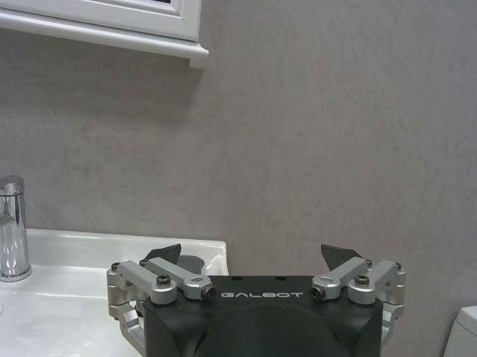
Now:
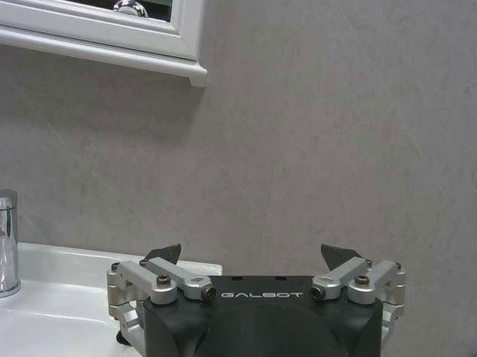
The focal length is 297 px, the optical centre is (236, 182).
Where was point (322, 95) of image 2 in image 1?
[316, 75]
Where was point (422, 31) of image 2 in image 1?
[410, 10]
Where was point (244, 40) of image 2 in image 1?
[241, 21]
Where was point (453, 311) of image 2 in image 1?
[438, 275]
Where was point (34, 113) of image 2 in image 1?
[33, 98]
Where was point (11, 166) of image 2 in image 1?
[12, 152]
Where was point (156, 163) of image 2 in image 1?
[158, 145]
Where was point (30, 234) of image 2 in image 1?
[36, 219]
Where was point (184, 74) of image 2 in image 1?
[184, 55]
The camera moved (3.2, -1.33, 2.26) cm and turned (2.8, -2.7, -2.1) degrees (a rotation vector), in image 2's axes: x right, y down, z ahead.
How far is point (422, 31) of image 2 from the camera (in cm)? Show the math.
Match in image 1: (410, 10)
Lens distortion: small
With the camera's turn undone = (410, 10) rotated by (-2.8, 2.7, 2.1) degrees = (430, 31)
Disparity in x = 430 − 422 = 8 px, too small to triangulate
Estimated depth ≈ 63.0 cm
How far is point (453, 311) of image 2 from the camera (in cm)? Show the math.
Match in image 1: (438, 275)
Lens distortion: small
With the camera's turn undone = (438, 275) rotated by (-2.8, 2.7, 2.1) degrees = (459, 303)
Disparity in y = 303 − 311 = -8 px, too small to triangulate
Estimated depth ≈ 75.6 cm
